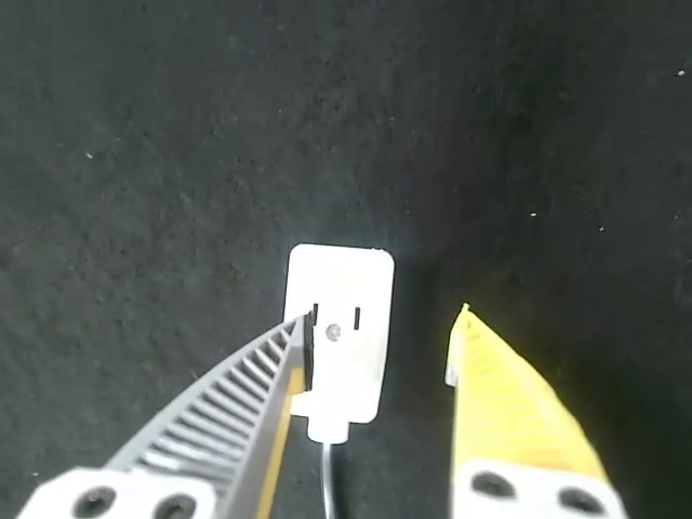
- What's the depth of the spot at (70, 231) in this frame?
- 18.1 cm.
- From the camera, how far is the spot at (17, 474)?
- 17.1 cm.
- What's the 3D distance the spot at (70, 231) to the socket @ (337, 314)?
- 11.0 cm.
